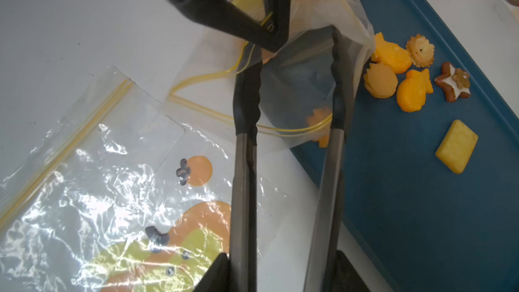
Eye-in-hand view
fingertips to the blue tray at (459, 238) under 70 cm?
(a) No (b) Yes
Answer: b
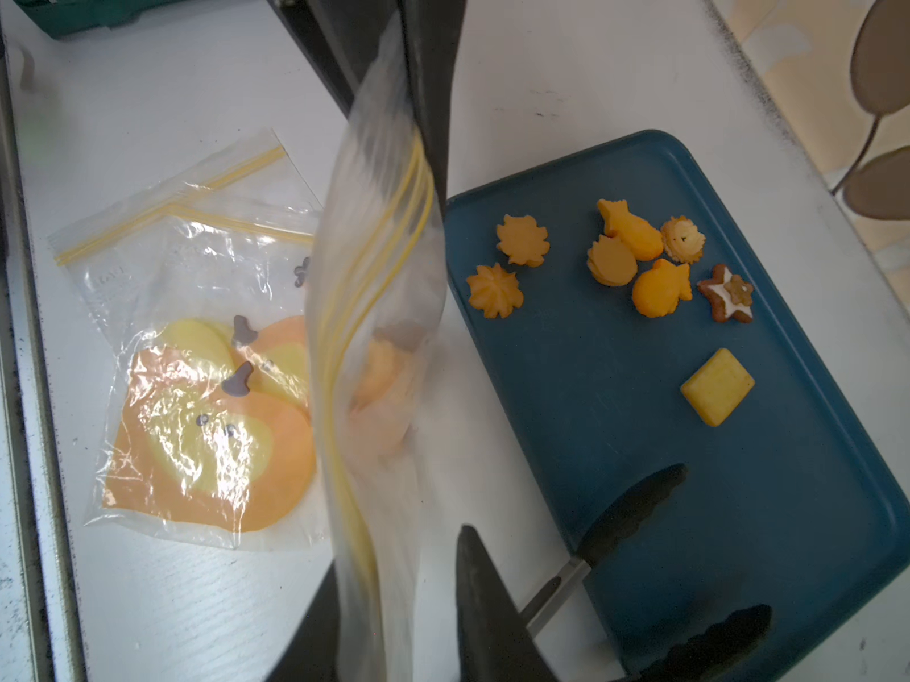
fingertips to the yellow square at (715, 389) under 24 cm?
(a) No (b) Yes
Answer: a
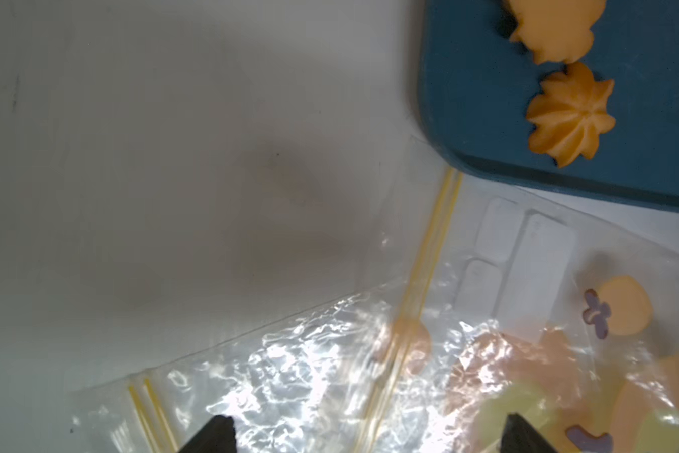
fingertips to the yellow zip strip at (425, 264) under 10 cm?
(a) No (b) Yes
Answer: b
